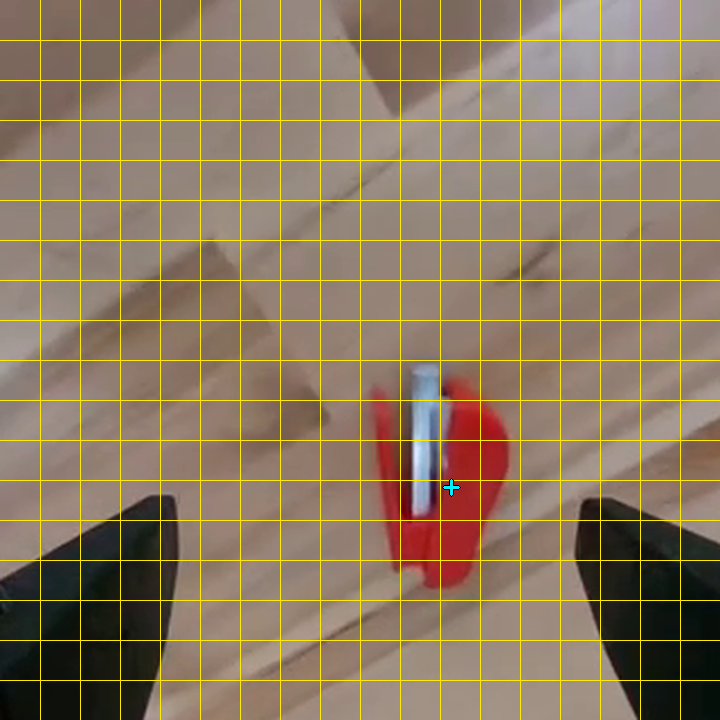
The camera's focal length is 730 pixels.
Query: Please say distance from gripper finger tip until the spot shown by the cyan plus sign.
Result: 1.5 inches
